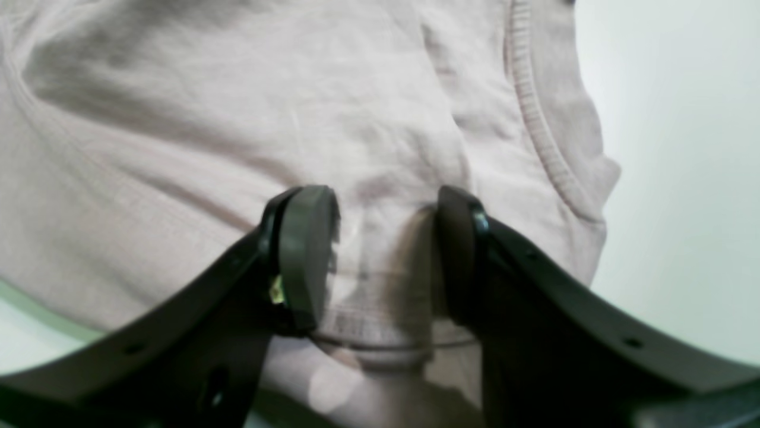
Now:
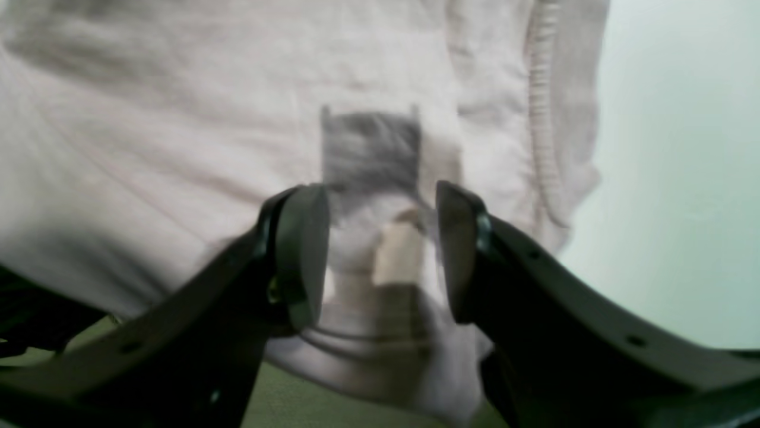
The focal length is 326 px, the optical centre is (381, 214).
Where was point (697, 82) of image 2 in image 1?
out of view
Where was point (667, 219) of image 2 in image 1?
out of view
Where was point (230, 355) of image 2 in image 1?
on the gripper
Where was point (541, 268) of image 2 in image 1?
on the gripper
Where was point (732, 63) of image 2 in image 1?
out of view
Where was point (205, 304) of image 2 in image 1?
on the gripper
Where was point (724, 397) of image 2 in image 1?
on the gripper
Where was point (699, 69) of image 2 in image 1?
out of view
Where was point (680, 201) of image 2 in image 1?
out of view
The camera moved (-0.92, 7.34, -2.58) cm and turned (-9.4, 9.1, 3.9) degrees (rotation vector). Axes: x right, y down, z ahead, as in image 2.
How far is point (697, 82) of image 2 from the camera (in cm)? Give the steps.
Same point in image 1: out of view, so can't triangulate
Depth ~ 16.0 cm
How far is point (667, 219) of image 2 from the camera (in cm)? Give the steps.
Same point in image 1: out of view, so can't triangulate
Depth ~ 16.8 cm
